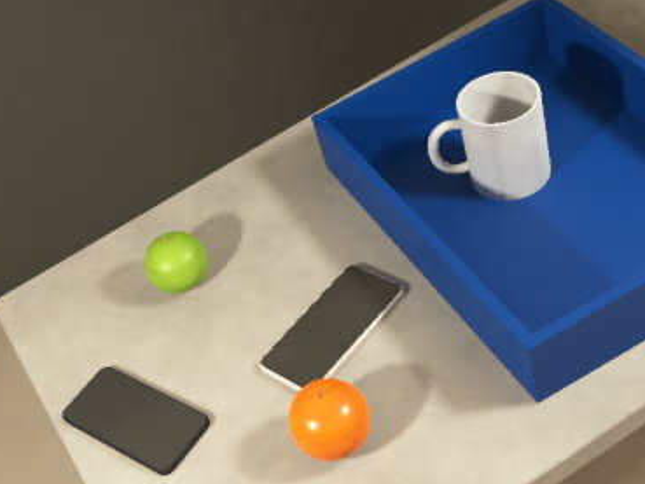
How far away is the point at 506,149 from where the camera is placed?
43.90 inches

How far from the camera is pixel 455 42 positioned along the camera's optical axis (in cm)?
124.8

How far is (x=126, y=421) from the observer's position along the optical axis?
42.20 inches

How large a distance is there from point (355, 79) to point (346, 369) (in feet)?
2.211

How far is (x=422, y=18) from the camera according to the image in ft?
5.386

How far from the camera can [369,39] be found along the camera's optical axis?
1.612m

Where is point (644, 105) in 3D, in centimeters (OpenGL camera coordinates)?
(32.7, 13.9, -118.0)

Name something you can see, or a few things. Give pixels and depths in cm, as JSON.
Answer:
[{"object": "phone", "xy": [331, 327], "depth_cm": 109.5}, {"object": "mug", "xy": [504, 147], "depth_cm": 111.3}]

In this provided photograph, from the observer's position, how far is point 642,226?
1099 millimetres

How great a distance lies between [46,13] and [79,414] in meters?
0.511

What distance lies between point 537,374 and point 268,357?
0.262 meters

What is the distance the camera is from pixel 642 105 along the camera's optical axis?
1.183m

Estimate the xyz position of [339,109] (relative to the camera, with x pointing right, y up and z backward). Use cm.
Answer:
(1.8, 14.2, -121.6)

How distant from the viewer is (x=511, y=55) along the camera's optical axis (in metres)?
1.287
